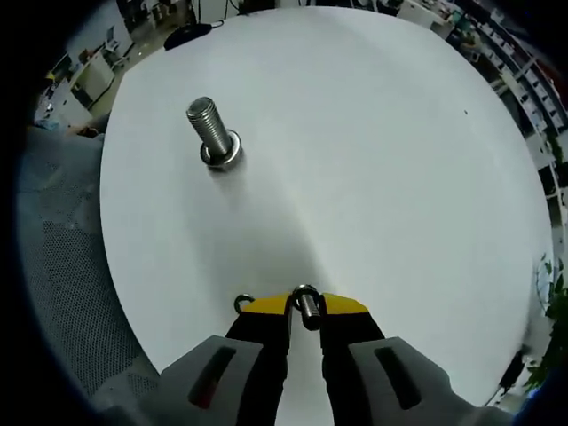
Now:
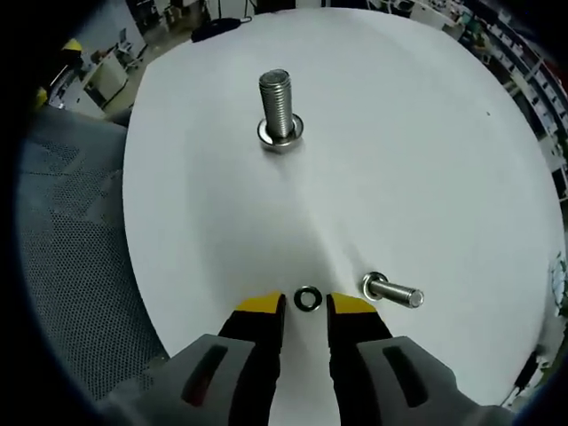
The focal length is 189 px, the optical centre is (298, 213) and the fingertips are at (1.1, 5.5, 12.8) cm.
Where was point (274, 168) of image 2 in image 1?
[220, 185]
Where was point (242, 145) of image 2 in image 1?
[196, 161]
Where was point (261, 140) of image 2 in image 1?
[203, 160]
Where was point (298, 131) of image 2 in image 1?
[234, 150]
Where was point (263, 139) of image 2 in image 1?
[204, 159]
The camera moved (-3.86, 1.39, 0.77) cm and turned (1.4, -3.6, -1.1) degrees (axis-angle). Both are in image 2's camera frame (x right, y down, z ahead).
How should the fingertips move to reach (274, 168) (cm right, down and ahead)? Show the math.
In image 1: (220, 185)
Lens distortion: too large to triangulate
Depth ≈ 14.3 cm
Right of the camera = (x − centre x) × depth / focal length = (274 − 298) × 14.3 / 189 = -1.8 cm
Down from the camera = (y − centre y) × depth / focal length = (168 − 213) × 14.3 / 189 = -3.4 cm
From the fingertips = (right, down, depth) − fingertips = (-1.8, -3.4, 14.3) − (1.1, 5.5, 12.8) = (-2.9, -8.9, 1.5) cm
Between the fingers? no
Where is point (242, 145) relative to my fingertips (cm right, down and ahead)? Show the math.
In image 1: (196, 161)
Lens distortion: too large to triangulate
Depth ≈ 14.9 cm
Right of the camera ≈ -4.7 cm
Down from the camera ≈ -5.8 cm
From the fingertips = (right, down, depth) − fingertips = (-4.7, -5.8, 14.9) − (1.1, 5.5, 12.8) = (-5.8, -11.3, 2.1) cm
Between the fingers? no
